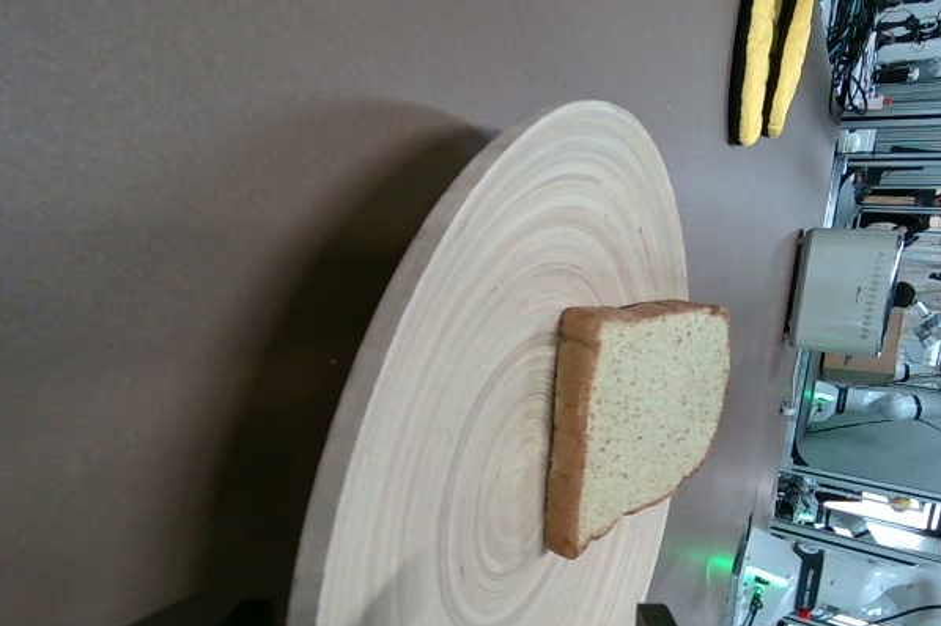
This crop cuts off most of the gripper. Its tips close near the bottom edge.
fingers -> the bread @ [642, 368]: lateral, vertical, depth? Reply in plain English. To touch the bread @ [642, 368], the robot must shift its gripper 79 millimetres right, 58 millimetres up and 129 millimetres forward.
